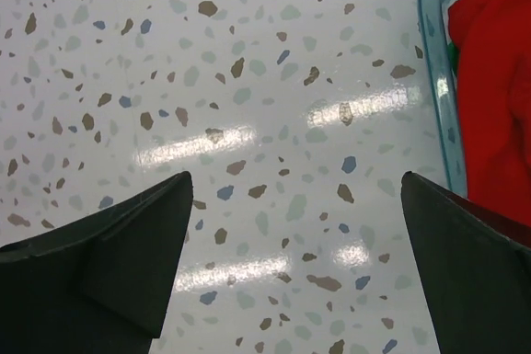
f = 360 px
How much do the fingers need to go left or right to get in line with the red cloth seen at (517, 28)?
Right: 0.13 m

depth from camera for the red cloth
0.21 m

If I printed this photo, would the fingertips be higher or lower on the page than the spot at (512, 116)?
Lower

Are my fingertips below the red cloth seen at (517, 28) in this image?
Yes

